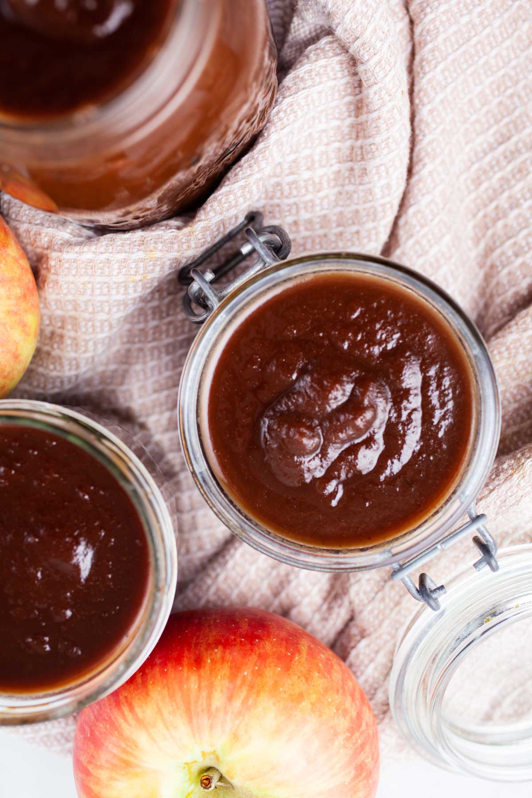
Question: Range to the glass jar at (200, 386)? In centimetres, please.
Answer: 29.4 cm

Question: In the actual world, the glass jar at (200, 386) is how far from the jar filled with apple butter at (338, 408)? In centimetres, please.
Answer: 4.0 cm

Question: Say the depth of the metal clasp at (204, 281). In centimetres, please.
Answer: 29.2 cm

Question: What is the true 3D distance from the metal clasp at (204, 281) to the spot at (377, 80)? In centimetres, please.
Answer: 7.2 cm

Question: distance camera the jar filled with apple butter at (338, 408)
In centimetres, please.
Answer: 27.6 cm

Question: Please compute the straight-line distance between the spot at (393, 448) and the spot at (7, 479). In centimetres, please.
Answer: 9.8 cm

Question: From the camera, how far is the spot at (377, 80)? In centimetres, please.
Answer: 29.7 cm

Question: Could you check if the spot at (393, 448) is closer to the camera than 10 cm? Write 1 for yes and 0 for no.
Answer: 0

